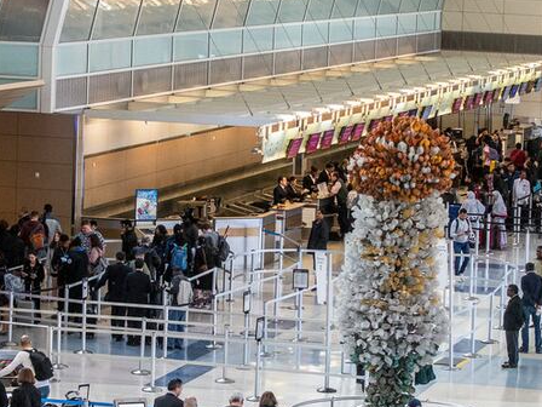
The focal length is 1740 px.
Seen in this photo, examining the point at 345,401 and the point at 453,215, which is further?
the point at 453,215

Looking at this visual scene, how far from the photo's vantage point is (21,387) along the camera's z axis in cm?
1762

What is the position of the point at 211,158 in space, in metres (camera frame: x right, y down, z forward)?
(-1.46, -1.10, 42.27)

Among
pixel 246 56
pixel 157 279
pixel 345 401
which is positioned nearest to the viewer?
pixel 345 401

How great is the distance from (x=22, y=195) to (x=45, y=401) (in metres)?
15.5

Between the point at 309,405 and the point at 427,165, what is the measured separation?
487 centimetres

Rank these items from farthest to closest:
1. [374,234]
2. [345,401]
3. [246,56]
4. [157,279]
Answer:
1. [246,56]
2. [157,279]
3. [345,401]
4. [374,234]

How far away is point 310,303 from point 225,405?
24.1ft

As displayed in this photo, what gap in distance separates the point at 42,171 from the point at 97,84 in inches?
83.4

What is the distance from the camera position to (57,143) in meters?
33.3

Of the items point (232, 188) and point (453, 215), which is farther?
point (232, 188)

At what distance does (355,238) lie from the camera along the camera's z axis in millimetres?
19060

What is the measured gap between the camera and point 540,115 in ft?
184

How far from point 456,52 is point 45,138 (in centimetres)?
2317

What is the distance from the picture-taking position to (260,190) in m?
42.0

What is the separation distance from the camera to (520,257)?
34261mm

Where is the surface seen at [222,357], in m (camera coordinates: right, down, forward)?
(-0.70, 2.21, 24.89)

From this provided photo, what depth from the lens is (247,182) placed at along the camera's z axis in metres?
43.1

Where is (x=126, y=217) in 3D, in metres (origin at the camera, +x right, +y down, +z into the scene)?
(-2.89, 0.28, 34.68)

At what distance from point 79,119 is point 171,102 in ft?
7.09

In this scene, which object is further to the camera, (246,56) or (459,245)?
(246,56)

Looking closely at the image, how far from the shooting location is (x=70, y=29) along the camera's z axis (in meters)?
31.7

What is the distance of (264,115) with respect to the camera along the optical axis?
33.3 meters
